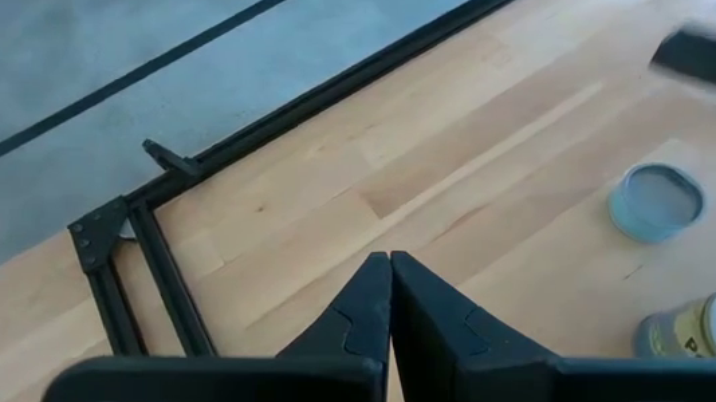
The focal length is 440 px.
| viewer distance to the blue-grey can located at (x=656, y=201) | 39 cm |
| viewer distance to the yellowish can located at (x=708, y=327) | 27 cm |
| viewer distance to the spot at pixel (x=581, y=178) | 43 cm |
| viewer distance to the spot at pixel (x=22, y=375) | 39 cm |
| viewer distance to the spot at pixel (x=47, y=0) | 199 cm |
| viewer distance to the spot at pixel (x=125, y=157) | 154 cm |
